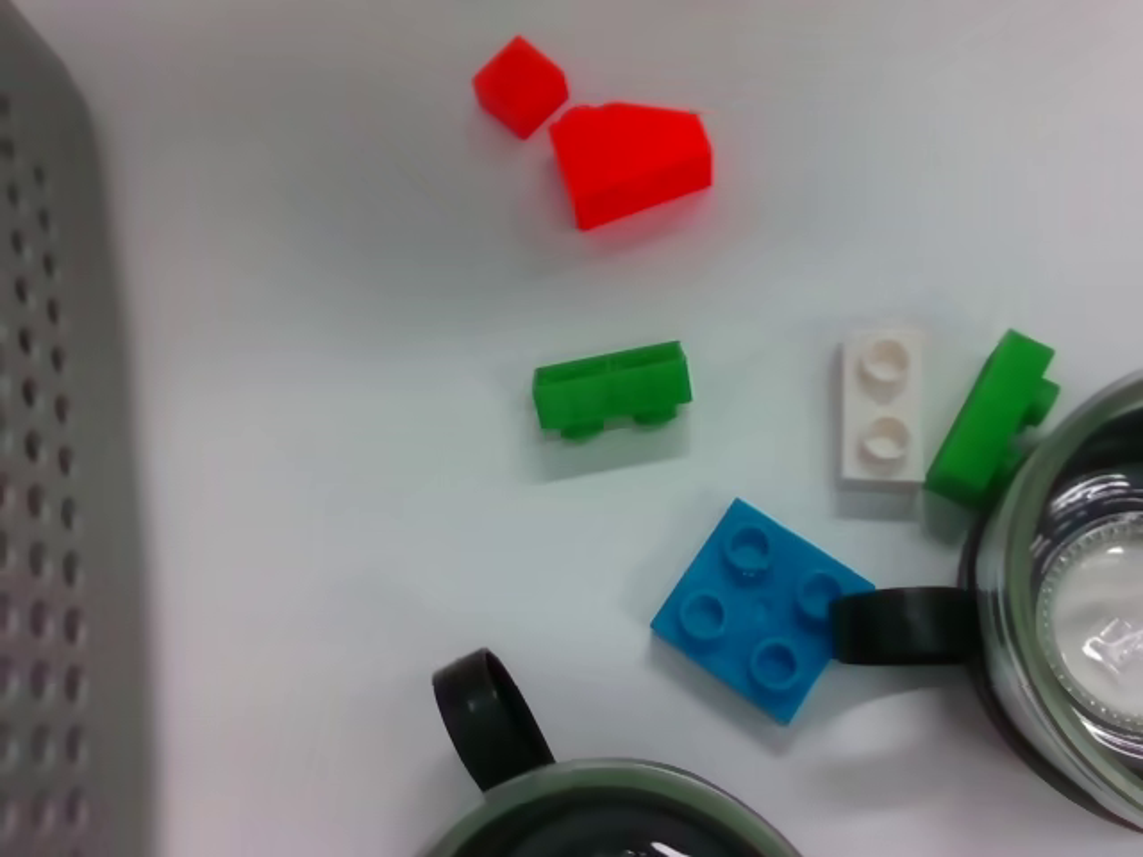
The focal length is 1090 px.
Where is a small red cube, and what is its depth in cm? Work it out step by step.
Pixel: (522, 86)
Opposite edges: (491, 58), (549, 116)
Size in the image = sqrt((549 - 491)**2 + (116 - 58)**2) = 82 px
True size ~ 1.9 cm
Distance from the camera = focal length * true size / size in the image = 1090 * 1.9 / 82 = 25.3 cm
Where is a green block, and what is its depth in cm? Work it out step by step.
Pixel: (613, 388)
Opposite edges: (536, 407), (688, 378)
Size in the image = sqrt((688 - 536)**2 + (407 - 378)**2) = 155 px
True size ~ 3.1 cm
Distance from the camera = focal length * true size / size in the image = 1090 * 3.1 / 155 = 21.8 cm
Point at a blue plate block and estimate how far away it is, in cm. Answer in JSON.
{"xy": [763, 606], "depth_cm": 20.7}
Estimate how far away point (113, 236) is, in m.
0.25
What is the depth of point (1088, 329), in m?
0.22
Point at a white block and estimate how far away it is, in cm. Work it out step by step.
Pixel: (884, 407)
Opposite edges: (880, 329), (880, 486)
Size in the image = 486 - 329 = 157 px
True size ~ 3.3 cm
Distance from the camera = focal length * true size / size in the image = 1090 * 3.3 / 157 = 22.9 cm
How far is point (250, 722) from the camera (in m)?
0.22
